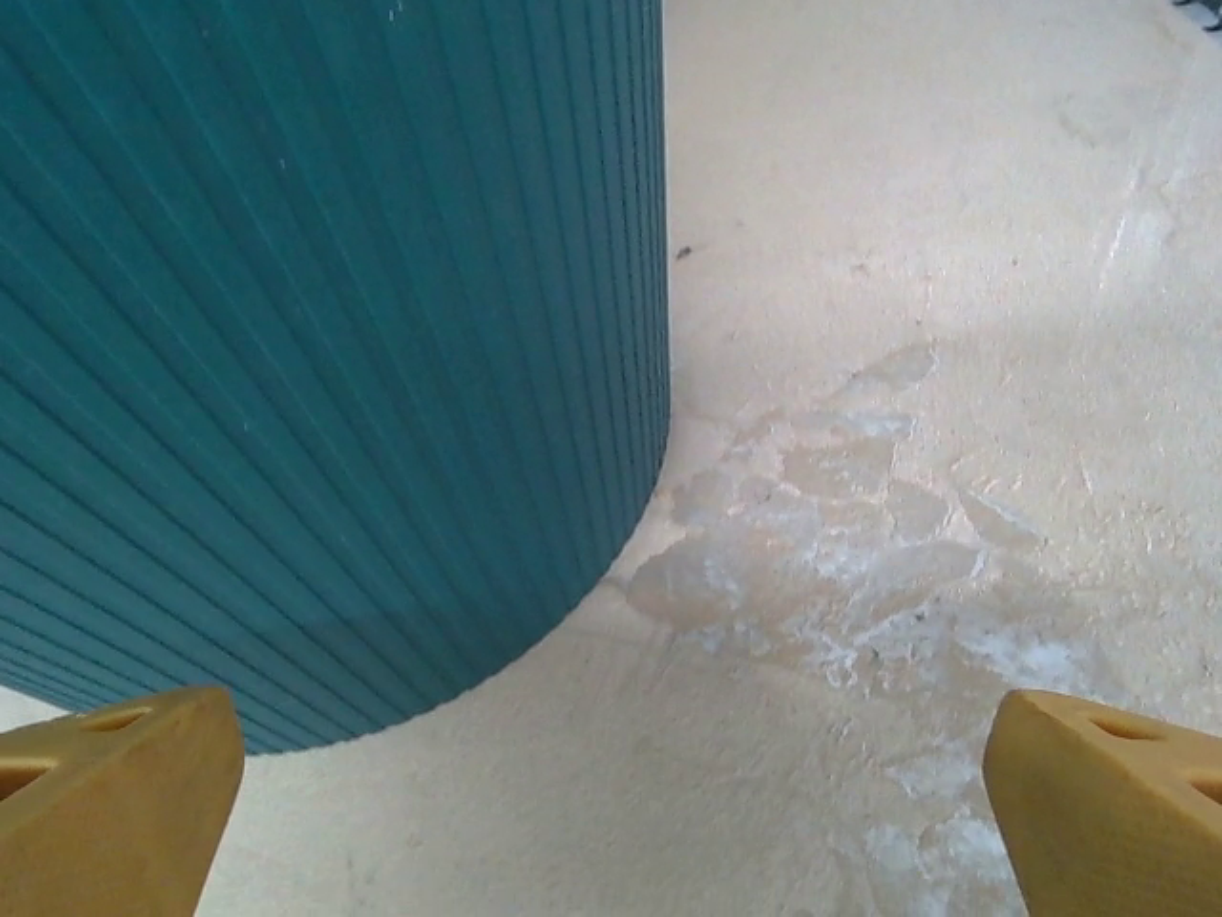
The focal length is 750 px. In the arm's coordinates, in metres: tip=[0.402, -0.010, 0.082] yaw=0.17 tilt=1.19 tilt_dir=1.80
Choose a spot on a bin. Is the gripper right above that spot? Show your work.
Bin: at (325, 323)
Going straight down, the gripper lands at: (661, 861)
Offset right in the picture ≈ -0.029 m
Offset up in the picture ≈ 0.035 m
Picture right, in the arm's axes = (cos(yaw), sin(yaw)) = (cos(0.17), sin(0.17)) = (0.986, 0.169)
Picture up, in the arm's axes = (-sin(yaw), cos(yaw)) = (-0.169, 0.986)
Move = offset right * picture right + offset up * picture up = -0.029 * (0.986, 0.169) + 0.035 * (-0.169, 0.986) = (-0.035, 0.030) m
Goal = tip + move = (0.402, -0.010) + (-0.035, 0.030) = (0.367, 0.020) m
Length of the move = sqrt((-0.035)^2 + 0.030^2) = 0.046 m
Lined up (within 0.02 m)? 0.046 >= 0.02, so no
